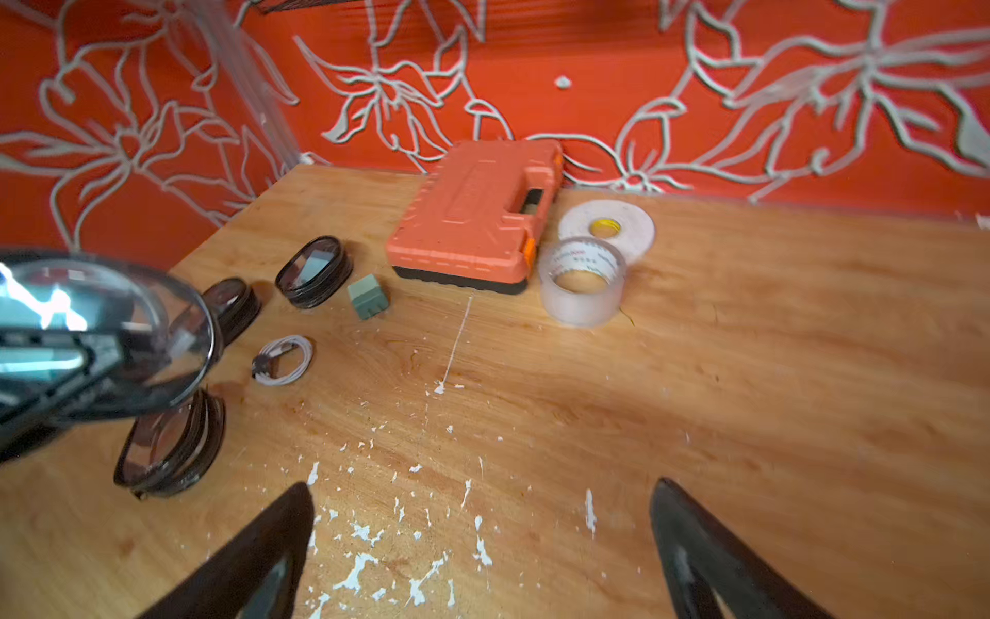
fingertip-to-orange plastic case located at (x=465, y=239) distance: 35.8 centimeters.
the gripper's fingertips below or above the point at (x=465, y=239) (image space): Below.
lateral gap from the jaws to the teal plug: Left 14.7 centimeters.
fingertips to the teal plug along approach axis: 32.5 centimeters.
